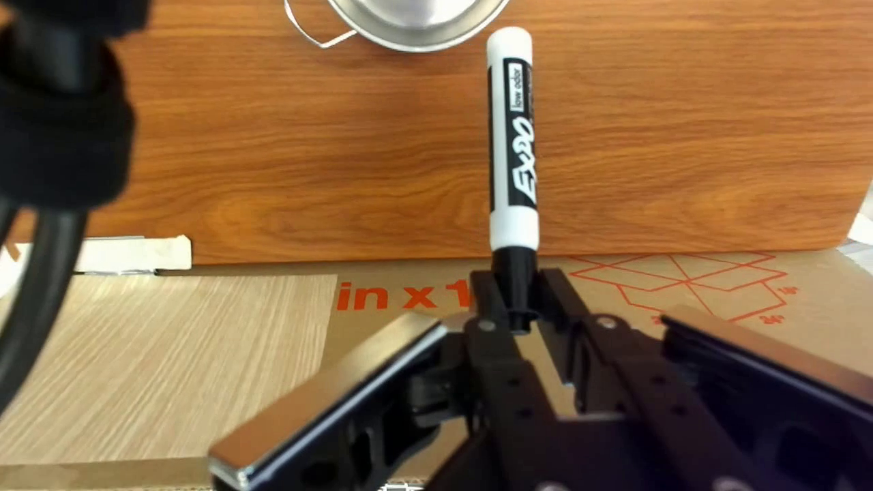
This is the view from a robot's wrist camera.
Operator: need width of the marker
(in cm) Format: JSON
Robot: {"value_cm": 1.6}
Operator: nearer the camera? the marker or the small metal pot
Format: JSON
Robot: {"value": "marker"}
